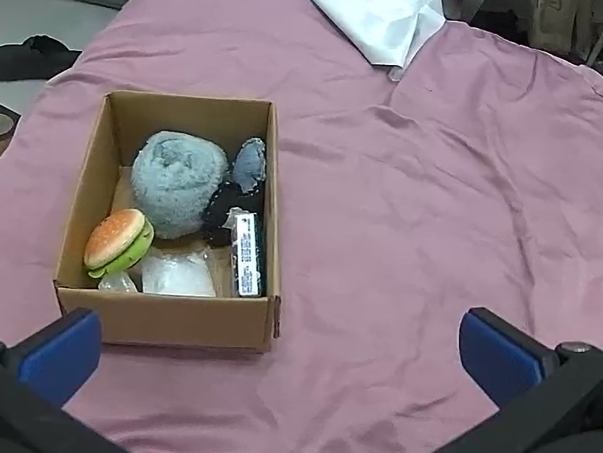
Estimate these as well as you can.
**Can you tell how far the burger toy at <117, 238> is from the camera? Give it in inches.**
Close to 15.5 inches.

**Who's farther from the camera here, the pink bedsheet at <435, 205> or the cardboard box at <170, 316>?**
The pink bedsheet is farther.

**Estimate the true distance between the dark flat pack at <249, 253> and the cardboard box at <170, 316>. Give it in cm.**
approx 8.4 centimeters

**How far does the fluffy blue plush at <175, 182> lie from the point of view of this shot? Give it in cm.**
About 44.2 centimeters.

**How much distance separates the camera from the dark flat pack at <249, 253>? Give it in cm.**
It's roughly 42.1 centimeters from the lens.

